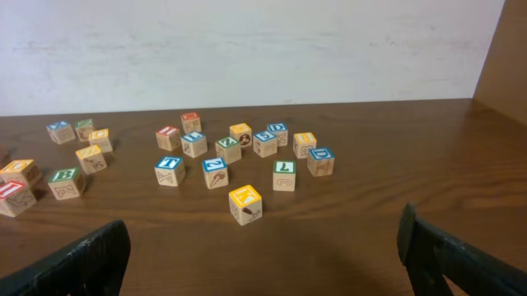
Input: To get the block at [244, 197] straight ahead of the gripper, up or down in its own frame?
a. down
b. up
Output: a.
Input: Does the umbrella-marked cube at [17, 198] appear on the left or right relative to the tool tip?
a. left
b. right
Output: a.
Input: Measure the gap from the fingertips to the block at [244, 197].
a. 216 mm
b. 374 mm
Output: a.
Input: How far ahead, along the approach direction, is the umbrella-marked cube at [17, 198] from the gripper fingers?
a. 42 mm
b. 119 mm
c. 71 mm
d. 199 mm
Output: d.
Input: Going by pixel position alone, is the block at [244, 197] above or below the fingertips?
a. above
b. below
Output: a.
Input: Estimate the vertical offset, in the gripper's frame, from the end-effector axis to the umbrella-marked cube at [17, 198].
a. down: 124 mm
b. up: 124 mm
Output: a.
